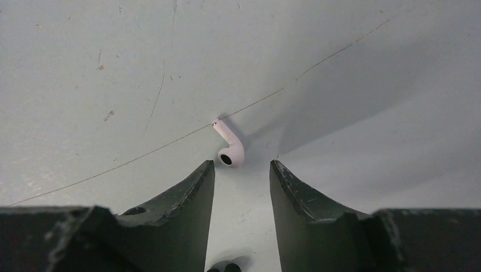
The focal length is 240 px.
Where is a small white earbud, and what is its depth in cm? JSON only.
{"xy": [231, 154], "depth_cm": 14.6}
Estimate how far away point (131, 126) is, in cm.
14.2
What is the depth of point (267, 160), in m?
0.158
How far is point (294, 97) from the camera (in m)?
0.147
